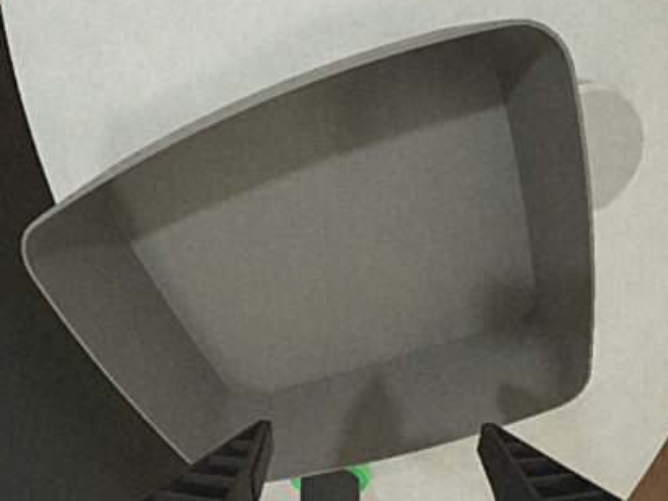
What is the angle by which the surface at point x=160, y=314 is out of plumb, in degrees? 0
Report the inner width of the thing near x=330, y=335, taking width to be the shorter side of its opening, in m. 0.235
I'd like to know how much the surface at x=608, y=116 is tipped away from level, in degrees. 0
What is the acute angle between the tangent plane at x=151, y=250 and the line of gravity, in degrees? 90
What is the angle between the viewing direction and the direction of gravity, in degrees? 27
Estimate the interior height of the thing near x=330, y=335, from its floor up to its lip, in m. 0.099
